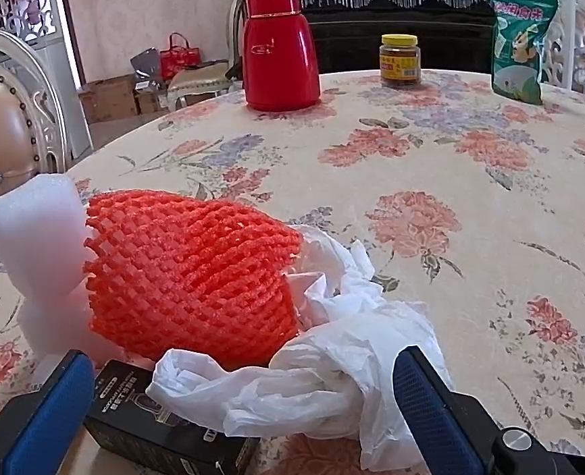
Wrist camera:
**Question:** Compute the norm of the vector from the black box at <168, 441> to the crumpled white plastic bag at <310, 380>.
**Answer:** About 6.8 centimeters.

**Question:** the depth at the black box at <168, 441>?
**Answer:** About 16.0 centimeters.

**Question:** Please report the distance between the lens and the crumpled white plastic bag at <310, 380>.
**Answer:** About 16.3 centimeters.

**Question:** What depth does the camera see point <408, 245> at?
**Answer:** About 34.6 centimeters.

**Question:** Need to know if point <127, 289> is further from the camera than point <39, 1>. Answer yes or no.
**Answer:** No.

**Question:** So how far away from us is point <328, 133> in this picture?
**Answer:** About 58.8 centimeters.

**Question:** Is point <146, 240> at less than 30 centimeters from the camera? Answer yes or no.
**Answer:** Yes.

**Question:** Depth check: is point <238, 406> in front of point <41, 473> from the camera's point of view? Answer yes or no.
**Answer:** No.

